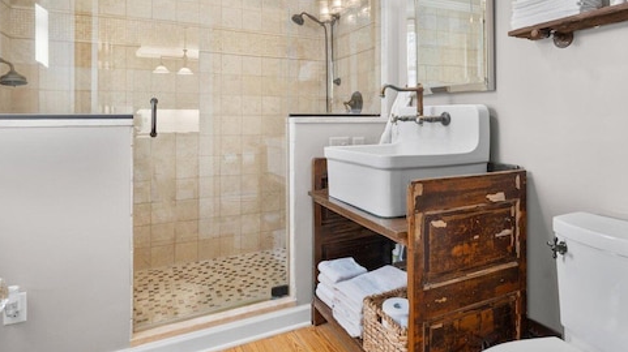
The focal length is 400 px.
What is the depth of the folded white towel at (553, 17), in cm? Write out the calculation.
Opposite edges: (511, 20), (598, 7)
Actual size ≈ 32.0 cm
Size in pixels = sqrt((598 - 511)^2 + (20 - 7)^2) = 88 px
Depth = focal length * actual size / size in pixels = 400 * 32.0 / 88 = 145.5 cm
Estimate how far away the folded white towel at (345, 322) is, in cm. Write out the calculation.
Opposite edges: (332, 316), (362, 316)
Actual size ≈ 12.9 cm
Size in pixels = 362 - 332 = 30 px
Depth = focal length * actual size / size in pixels = 400 * 12.9 / 30 = 172.0 cm
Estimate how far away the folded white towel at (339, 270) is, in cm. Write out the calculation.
Opposite edges: (317, 277), (367, 269)
Actual size ≈ 24.6 cm
Size in pixels = sqrt((367 - 317)^2 + (277 - 269)^2) = 51 px
Depth = focal length * actual size / size in pixels = 400 * 24.6 / 51 = 192.9 cm
